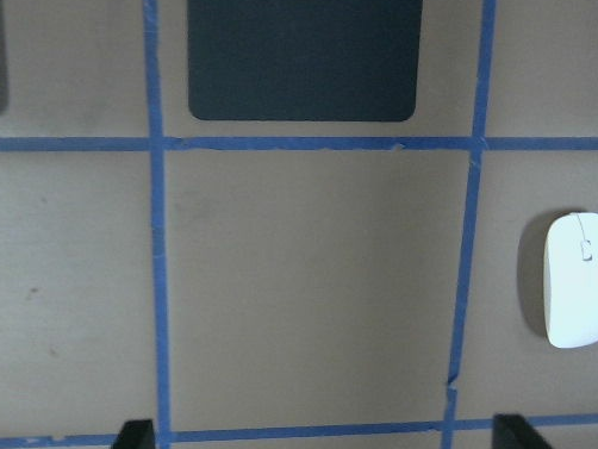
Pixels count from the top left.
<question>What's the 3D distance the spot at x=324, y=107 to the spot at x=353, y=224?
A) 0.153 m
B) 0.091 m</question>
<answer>B</answer>
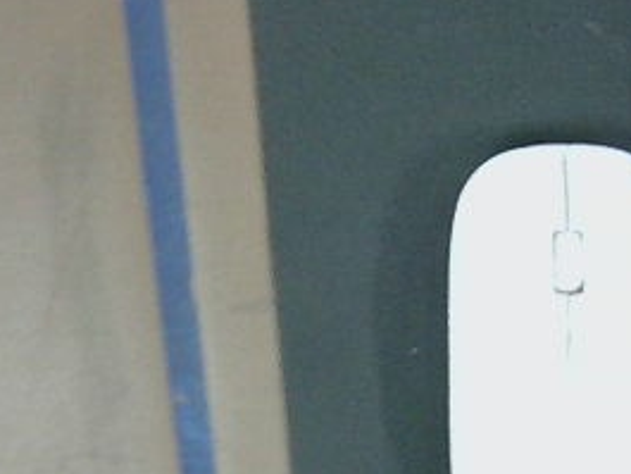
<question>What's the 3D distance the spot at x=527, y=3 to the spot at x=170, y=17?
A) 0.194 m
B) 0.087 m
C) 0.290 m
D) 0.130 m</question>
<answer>B</answer>
